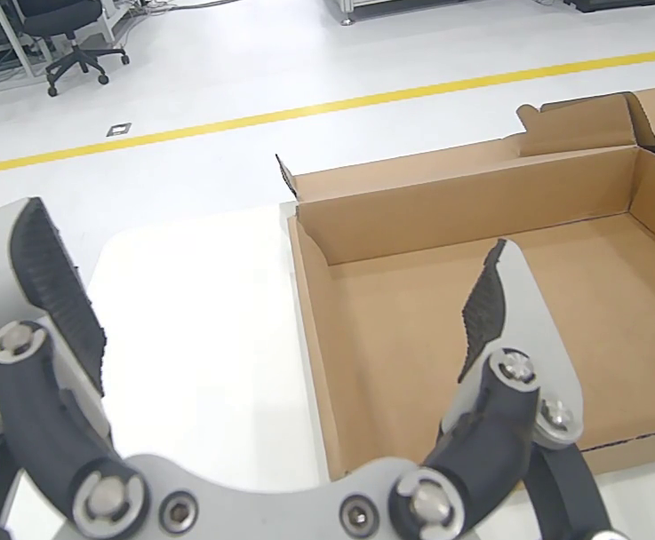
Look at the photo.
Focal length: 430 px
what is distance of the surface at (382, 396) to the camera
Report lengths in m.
0.319 m.
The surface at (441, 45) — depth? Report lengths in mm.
2372 mm.
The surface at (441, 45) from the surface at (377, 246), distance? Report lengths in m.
2.408 m.
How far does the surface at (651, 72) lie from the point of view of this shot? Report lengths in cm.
199.7 cm.
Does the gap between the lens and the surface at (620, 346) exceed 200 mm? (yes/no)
Yes.
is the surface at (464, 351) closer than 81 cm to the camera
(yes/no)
Yes.
